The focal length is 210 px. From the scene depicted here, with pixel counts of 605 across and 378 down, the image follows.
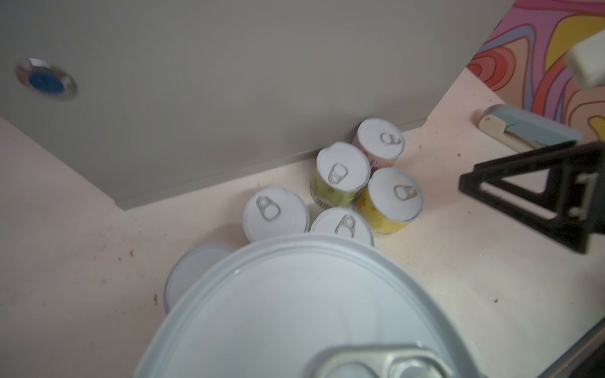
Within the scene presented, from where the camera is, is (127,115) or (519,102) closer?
(127,115)

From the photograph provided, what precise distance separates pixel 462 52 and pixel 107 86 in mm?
419

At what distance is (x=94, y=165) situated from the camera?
0.214 metres

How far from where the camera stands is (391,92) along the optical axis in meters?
0.313

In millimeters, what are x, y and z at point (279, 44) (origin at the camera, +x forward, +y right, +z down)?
(193, -23, -120)

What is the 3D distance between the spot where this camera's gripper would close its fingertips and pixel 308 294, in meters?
0.063

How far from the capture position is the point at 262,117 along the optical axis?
0.251 meters

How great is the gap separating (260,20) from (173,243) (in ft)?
0.839

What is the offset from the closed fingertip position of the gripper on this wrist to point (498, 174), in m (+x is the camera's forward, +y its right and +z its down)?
(0.074, 0.156, -0.059)

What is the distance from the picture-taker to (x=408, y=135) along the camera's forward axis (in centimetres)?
42.1

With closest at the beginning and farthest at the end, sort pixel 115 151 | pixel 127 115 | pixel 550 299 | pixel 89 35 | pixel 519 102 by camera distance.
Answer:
pixel 89 35 < pixel 127 115 < pixel 115 151 < pixel 550 299 < pixel 519 102

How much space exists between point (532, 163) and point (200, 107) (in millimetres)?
280

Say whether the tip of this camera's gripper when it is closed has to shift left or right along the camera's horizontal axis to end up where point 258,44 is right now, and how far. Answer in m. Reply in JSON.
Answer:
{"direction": "left", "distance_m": 0.040}

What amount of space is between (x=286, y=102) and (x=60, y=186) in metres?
0.326

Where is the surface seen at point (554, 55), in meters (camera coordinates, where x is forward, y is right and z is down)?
(0.470, 0.556, -0.271)

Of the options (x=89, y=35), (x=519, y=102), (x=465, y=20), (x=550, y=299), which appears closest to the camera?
(x=89, y=35)

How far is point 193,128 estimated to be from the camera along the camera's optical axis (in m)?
0.227

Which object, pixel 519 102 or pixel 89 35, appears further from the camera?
pixel 519 102

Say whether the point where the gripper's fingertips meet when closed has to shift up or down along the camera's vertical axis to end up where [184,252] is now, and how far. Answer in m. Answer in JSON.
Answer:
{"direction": "down", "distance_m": 0.029}

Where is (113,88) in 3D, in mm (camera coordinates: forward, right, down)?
(168, -152, -72)

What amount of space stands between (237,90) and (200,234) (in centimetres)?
18.0

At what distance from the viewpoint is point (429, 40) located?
10.22 inches

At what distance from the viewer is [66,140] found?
18.5 cm

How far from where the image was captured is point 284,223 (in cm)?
23.9

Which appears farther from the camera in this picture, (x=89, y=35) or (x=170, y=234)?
(x=170, y=234)

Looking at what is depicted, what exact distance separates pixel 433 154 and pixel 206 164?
398 millimetres

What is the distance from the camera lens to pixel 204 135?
240 mm
